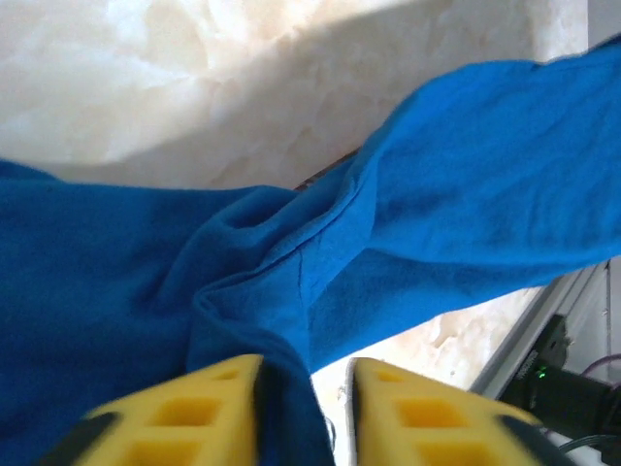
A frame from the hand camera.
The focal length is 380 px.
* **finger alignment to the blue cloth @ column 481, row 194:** 8.7 centimeters to the right, then 0.7 centimeters up.
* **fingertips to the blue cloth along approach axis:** 11.2 centimeters.
